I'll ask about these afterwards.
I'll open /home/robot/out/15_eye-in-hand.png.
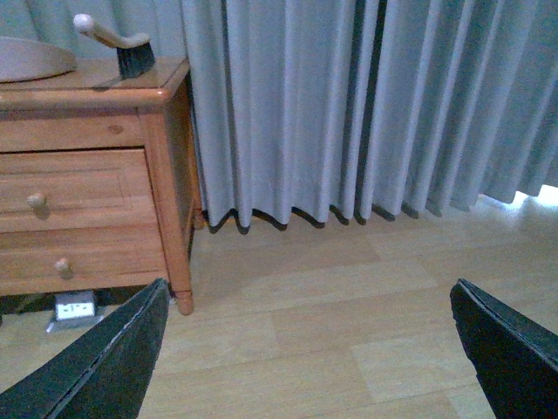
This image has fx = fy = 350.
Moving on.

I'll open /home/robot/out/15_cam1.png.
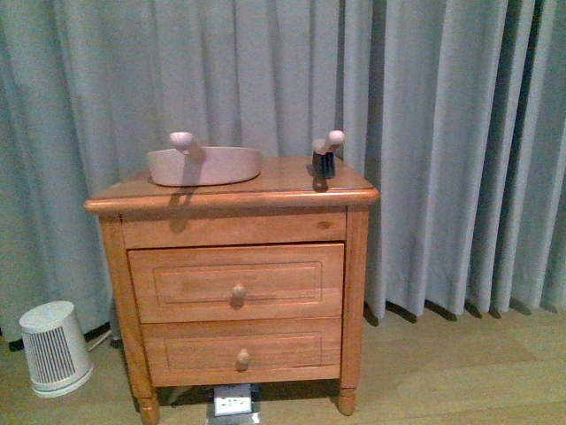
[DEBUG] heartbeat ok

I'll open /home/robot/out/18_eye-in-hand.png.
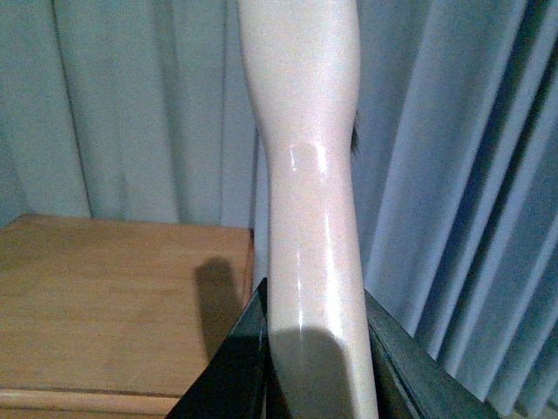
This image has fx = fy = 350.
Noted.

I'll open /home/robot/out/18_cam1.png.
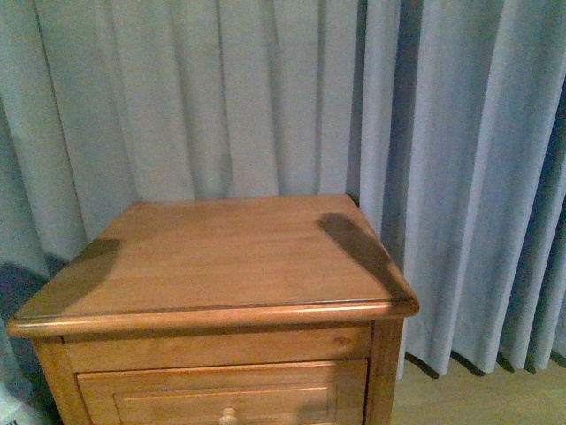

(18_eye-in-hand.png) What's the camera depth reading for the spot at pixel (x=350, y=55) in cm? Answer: 9.7 centimetres
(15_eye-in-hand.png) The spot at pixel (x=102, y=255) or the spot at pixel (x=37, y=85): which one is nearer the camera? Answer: the spot at pixel (x=37, y=85)
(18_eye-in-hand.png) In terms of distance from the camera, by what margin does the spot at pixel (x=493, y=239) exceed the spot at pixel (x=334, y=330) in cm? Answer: 61.8 centimetres
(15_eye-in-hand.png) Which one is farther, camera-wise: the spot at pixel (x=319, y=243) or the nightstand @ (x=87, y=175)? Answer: the spot at pixel (x=319, y=243)
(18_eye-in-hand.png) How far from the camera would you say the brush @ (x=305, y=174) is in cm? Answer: 8.6 centimetres
